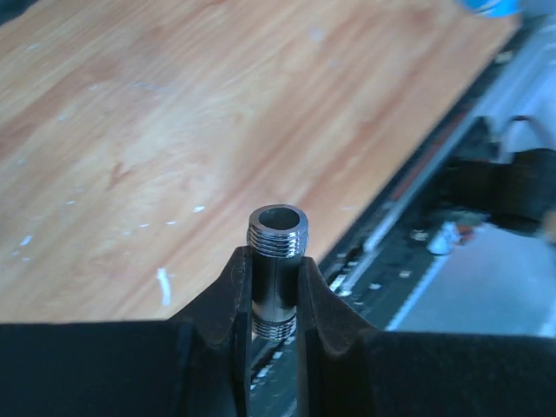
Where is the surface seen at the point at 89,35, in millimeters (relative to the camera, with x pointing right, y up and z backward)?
(-128, 118, -253)

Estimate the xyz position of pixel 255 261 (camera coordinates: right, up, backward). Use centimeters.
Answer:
(-0.7, -1.7, -12.3)

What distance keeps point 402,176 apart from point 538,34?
330 mm

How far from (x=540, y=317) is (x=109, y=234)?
2.657ft

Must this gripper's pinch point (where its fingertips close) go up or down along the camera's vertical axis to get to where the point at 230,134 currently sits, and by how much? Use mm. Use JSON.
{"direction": "up", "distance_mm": 83}

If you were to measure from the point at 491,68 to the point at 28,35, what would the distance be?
1.734ft

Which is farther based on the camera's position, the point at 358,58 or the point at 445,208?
the point at 445,208

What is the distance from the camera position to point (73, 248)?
273mm

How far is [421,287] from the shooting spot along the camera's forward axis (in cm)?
49.7

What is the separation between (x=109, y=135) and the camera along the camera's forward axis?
0.891 feet

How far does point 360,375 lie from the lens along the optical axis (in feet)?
0.106

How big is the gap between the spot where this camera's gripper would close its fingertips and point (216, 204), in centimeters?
18.6

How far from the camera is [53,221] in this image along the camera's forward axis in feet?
0.863

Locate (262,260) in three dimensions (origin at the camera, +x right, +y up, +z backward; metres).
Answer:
(-0.005, -0.017, -0.121)

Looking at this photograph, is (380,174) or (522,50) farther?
(522,50)

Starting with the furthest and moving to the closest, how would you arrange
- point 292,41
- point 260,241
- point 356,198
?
point 356,198 > point 292,41 > point 260,241

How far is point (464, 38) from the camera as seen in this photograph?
1.484 feet

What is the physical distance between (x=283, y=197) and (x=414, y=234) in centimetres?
20.2

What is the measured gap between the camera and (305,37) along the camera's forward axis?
340 mm

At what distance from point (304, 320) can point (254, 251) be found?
0.046 metres

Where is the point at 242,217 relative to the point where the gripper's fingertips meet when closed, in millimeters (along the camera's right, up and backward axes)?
(-31, 12, -192)

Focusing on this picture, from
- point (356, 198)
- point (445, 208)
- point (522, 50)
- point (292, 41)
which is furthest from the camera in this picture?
point (522, 50)

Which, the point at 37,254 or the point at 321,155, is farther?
the point at 321,155

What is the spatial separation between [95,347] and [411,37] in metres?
0.453

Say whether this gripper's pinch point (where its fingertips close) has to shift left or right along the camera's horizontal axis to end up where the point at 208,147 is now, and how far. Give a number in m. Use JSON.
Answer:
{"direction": "left", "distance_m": 0.057}

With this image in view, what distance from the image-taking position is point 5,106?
0.777ft

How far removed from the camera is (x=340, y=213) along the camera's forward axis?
1.317 ft
